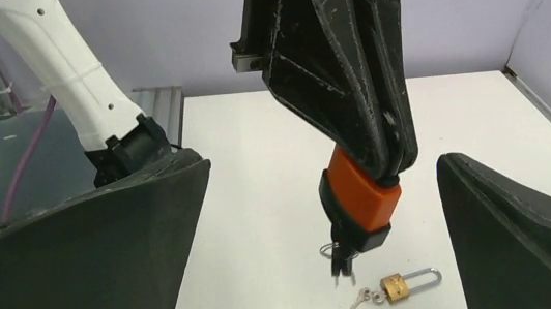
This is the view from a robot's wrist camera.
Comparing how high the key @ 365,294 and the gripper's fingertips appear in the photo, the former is lower.
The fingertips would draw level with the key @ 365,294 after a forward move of 2.5in.
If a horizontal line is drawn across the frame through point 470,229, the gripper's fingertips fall above it.
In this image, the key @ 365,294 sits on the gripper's right.
